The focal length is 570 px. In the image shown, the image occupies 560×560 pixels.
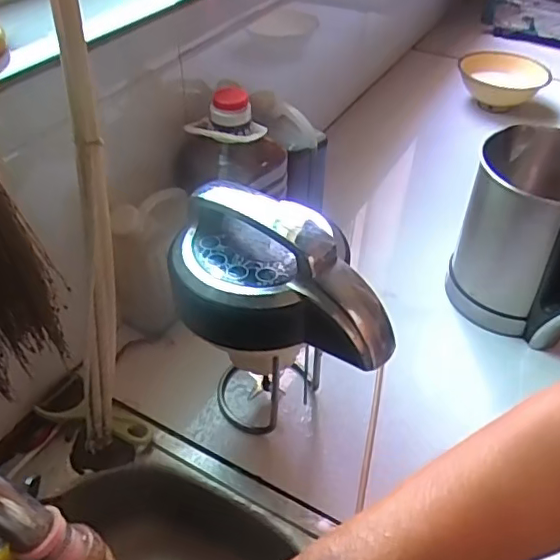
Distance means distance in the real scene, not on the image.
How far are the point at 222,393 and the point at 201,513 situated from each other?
12.9 cm

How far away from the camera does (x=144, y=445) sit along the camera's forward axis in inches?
24.09

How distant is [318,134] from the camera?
0.777 m

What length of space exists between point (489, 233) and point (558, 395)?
38.6 centimetres

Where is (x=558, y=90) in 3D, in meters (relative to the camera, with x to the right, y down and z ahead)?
(0.578, -0.393, 1.183)

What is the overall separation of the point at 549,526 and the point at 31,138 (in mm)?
669

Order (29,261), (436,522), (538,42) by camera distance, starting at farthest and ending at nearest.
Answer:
(538,42) → (29,261) → (436,522)

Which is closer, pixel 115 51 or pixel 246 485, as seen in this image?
pixel 246 485

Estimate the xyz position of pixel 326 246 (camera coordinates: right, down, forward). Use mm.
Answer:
(39, -28, 482)

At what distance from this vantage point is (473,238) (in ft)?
2.322

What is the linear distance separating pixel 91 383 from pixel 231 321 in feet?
0.611

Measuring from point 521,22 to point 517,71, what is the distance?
42.6 centimetres

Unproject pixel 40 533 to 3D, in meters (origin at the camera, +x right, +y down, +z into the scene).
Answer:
(-0.124, 0.131, 0.295)

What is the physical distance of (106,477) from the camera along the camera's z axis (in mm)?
614

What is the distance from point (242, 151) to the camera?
669mm

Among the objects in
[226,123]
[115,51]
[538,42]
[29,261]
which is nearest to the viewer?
[29,261]

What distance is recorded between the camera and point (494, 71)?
1.177m

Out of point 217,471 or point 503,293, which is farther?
point 503,293

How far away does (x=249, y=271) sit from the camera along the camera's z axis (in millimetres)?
486

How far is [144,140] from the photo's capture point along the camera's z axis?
75.3cm

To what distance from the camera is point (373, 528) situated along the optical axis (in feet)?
1.074

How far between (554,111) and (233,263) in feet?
3.273

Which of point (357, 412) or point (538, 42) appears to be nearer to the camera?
point (357, 412)
